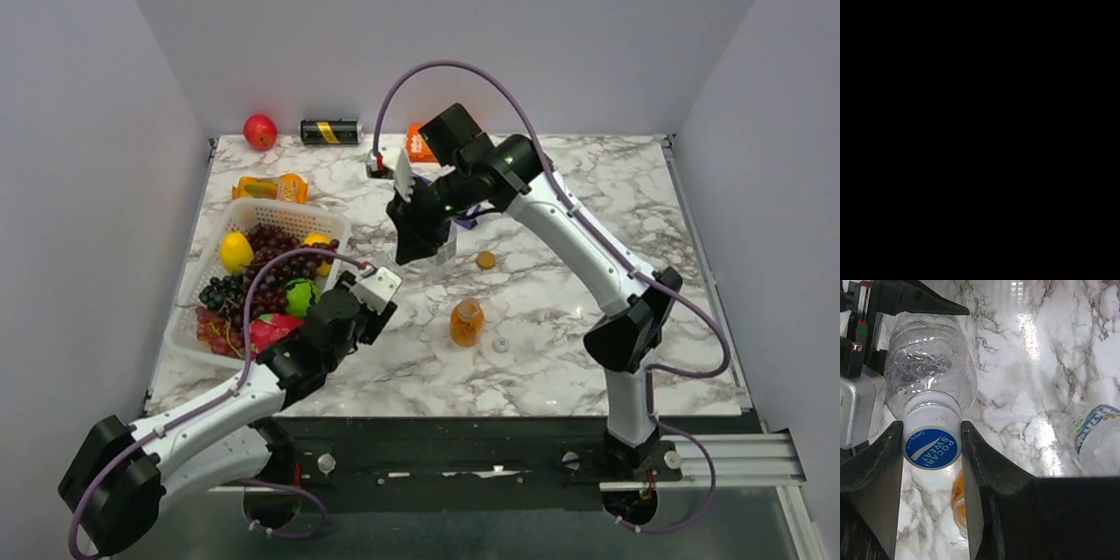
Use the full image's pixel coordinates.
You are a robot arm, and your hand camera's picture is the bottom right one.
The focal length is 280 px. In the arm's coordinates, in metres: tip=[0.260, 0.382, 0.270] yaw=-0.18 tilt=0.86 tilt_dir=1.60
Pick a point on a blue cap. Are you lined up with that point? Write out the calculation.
Blue cap: at (931, 447)
Spot straight below the gripper: (933, 427)
Gap right in the image ≈ 0.005 m
Gap up in the image ≈ -0.005 m
Image right, in the arm's axes = (cos(yaw), sin(yaw)) = (cos(-0.18), sin(-0.18)) = (0.984, -0.179)
Image up, in the arm's axes = (-sin(yaw), cos(yaw)) = (0.179, 0.984)
Move = gap right × image right + gap up × image up = 0.005 × (0.984, -0.179) + (-0.005) × (0.179, 0.984) = (0.004, -0.006) m
Goal = tip + move = (0.260, 0.382) + (0.004, -0.006) = (0.264, 0.376) m
Length of the move = √(0.004² + (-0.006)²) = 0.007 m
Lined up (within 0.02 m)? 0.007 < 0.02, so yes
